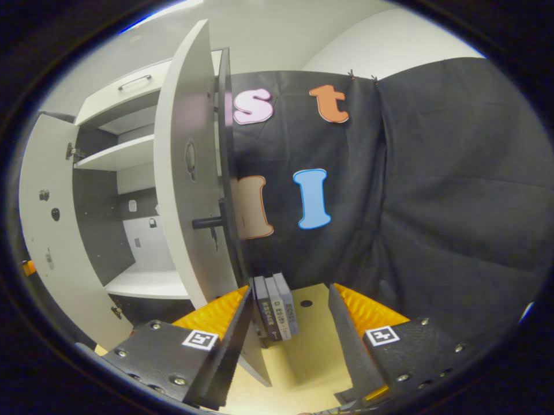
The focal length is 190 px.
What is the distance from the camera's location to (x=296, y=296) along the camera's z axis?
0.581 m

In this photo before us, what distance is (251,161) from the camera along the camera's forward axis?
559 millimetres

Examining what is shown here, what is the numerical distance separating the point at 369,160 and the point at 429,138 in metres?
0.230

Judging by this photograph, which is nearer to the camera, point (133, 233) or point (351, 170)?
point (133, 233)

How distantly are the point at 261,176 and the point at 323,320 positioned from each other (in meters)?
0.533

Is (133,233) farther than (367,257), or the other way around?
(367,257)

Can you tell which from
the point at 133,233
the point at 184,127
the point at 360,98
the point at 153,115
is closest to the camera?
the point at 184,127

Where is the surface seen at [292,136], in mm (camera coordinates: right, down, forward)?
(48, -260, 555)

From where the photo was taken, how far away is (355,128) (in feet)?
1.805

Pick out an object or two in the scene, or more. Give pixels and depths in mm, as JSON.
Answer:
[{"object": "wooden floor", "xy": [316, 351], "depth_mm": 325}]

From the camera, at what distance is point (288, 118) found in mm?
550

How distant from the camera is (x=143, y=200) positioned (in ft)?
1.351

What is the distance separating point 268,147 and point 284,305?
506mm

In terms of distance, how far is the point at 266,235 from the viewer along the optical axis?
23.11 inches

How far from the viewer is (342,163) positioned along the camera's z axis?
562 mm

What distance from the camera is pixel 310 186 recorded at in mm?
570

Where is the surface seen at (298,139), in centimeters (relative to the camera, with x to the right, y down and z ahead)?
(6.7, -24.7, 55.6)

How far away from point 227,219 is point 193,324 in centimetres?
8.0
